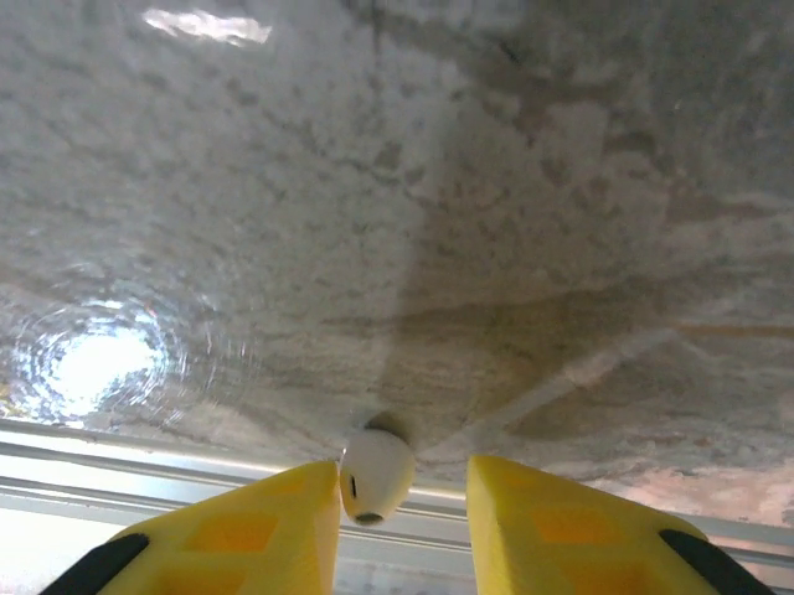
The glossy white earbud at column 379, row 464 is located 0.8 cm from the end effector's fingertips.
